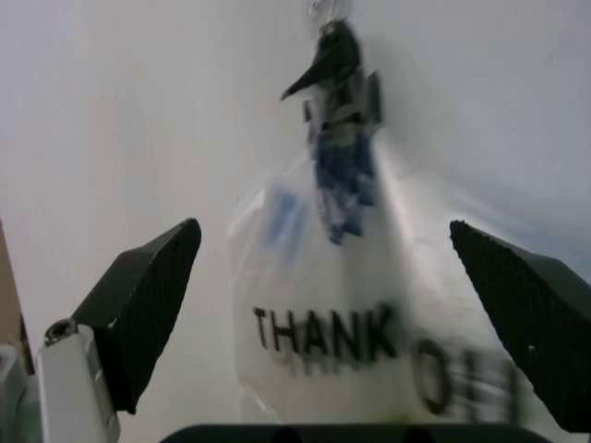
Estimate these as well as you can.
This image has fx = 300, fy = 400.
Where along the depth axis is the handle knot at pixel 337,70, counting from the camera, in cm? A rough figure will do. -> 21
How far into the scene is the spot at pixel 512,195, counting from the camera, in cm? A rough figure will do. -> 19
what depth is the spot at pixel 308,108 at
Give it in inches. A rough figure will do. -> 10
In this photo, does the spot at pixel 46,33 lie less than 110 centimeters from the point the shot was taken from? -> yes
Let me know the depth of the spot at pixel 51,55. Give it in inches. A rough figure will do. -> 18
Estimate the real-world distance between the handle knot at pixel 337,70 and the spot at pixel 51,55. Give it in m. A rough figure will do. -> 0.49
